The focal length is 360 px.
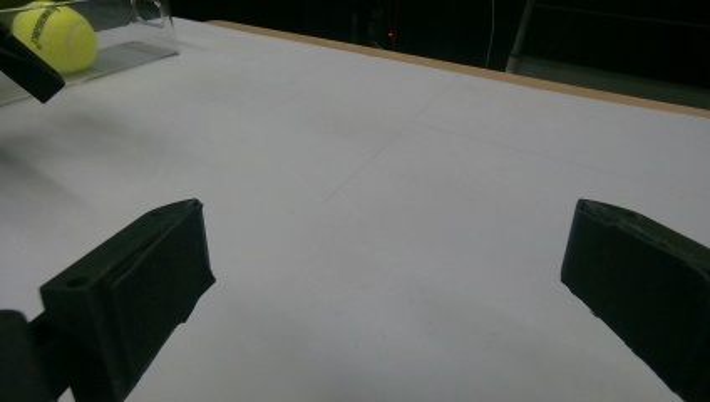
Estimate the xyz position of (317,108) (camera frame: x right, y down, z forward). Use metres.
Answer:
(-0.033, -0.086, 0.332)

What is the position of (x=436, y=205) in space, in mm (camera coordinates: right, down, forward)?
(51, 2, 225)

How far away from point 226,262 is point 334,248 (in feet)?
0.181

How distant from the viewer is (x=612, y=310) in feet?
0.252

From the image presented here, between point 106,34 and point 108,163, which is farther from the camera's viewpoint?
point 106,34

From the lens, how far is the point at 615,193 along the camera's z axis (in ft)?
0.785

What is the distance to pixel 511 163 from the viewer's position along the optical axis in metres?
0.265

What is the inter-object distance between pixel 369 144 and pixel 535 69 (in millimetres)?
1417

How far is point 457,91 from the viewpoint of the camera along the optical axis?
0.369 metres

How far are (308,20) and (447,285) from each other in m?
1.422

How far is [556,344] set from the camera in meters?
0.154

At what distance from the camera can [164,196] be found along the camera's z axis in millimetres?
226

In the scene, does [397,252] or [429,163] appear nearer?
[397,252]

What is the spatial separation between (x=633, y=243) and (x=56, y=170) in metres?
0.313

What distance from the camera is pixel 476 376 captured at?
0.142 m

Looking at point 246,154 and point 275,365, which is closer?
point 275,365

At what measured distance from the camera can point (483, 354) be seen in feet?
0.491

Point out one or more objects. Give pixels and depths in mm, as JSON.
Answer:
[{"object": "tray", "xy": [126, 56], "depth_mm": 407}, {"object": "ball", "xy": [54, 34], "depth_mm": 343}]
